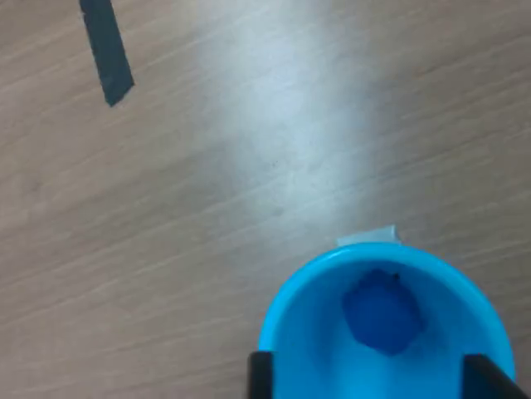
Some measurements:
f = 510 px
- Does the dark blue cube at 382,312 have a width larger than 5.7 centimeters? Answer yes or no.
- No
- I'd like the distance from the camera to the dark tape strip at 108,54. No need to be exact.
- Around 35 centimeters
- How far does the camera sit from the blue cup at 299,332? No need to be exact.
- Around 24 centimeters
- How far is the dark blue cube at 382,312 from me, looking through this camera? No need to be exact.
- Around 26 centimeters
